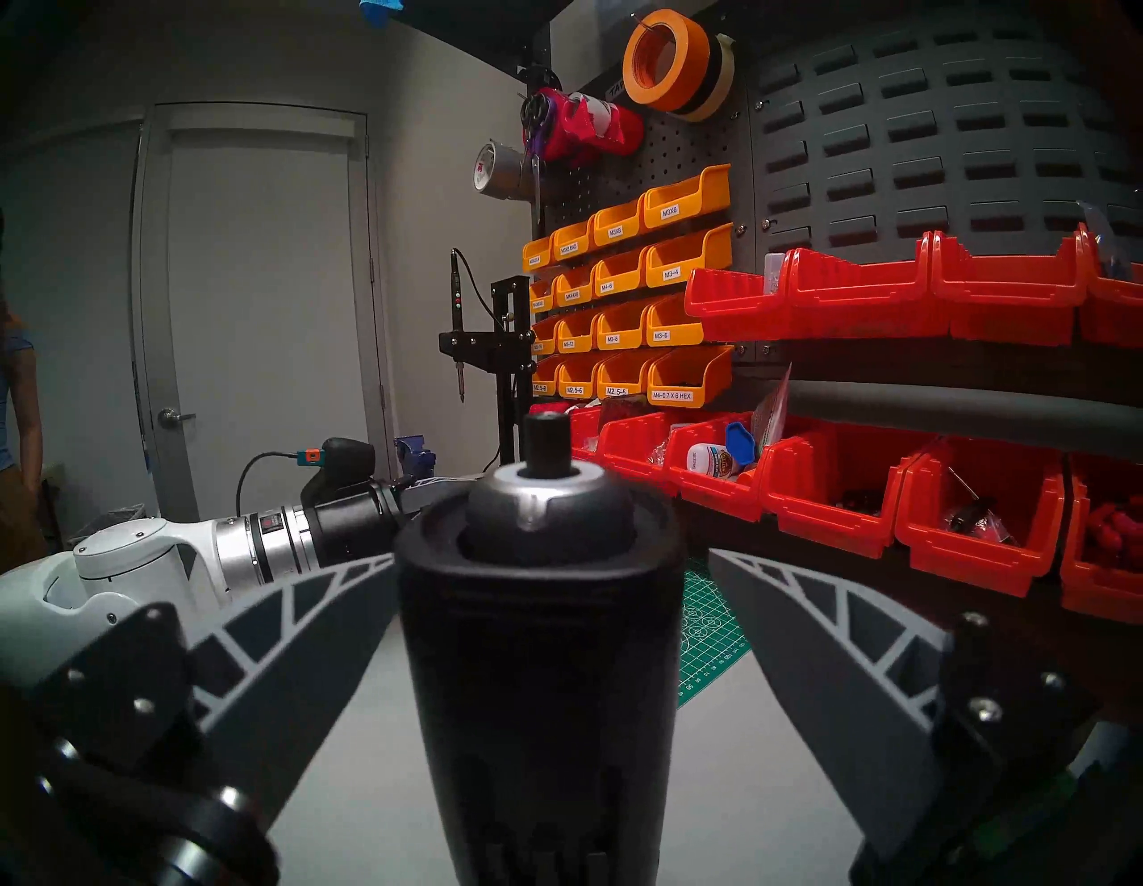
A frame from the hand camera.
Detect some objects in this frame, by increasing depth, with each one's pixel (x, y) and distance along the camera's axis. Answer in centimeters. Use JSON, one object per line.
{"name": "red plastic bin", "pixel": [828, 296], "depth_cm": 30.9}
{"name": "green cutting mat", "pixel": [713, 640], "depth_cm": 34.3}
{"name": "red plastic bin", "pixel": [804, 474], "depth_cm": 36.9}
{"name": "red plastic bin", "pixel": [740, 498], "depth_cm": 36.9}
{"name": "red plastic bin", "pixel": [730, 306], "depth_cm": 37.8}
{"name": "white bottle", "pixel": [713, 460], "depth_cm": 41.8}
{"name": "orange tape roll", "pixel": [667, 60], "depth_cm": 47.3}
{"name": "red plastic bin", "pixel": [625, 446], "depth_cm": 52.0}
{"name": "red plastic bin", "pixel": [584, 422], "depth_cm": 60.7}
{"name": "silver duct tape roll", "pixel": [501, 171], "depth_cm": 70.0}
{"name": "gray door", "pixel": [256, 328], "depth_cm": 183.3}

